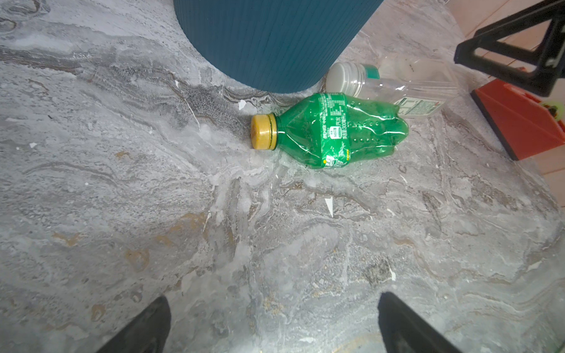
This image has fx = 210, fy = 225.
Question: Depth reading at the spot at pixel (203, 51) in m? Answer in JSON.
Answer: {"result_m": 0.215}

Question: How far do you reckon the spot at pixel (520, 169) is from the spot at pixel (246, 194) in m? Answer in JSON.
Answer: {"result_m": 0.541}

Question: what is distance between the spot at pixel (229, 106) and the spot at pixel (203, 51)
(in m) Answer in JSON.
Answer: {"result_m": 0.060}

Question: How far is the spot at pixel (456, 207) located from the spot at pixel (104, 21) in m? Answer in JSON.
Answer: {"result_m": 0.452}

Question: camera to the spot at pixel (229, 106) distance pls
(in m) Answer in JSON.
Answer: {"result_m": 0.211}

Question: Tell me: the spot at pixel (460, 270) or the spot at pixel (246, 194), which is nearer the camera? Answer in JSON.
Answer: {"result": "spot at pixel (246, 194)"}

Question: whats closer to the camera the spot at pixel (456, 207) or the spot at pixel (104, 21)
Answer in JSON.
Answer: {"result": "spot at pixel (104, 21)"}

